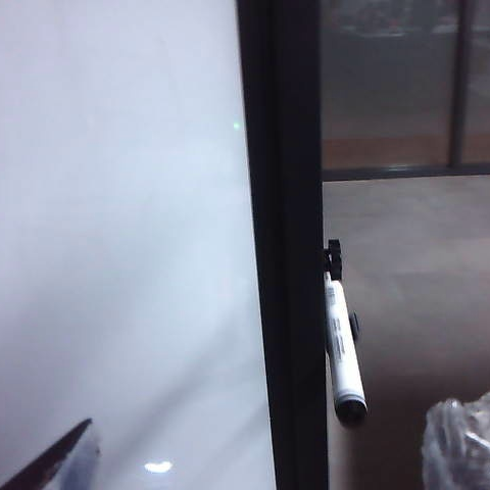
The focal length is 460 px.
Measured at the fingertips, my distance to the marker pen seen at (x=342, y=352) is 7 in.
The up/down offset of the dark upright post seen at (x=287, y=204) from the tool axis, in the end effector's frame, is 1 in down.
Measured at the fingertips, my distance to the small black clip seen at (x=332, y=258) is 6 in.
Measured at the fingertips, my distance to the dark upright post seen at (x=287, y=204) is 6 in.
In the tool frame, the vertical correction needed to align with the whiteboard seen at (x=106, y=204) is 1 in down.
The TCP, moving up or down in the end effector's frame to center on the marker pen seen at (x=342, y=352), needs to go 4 in down.
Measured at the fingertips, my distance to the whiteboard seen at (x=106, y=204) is 7 in.
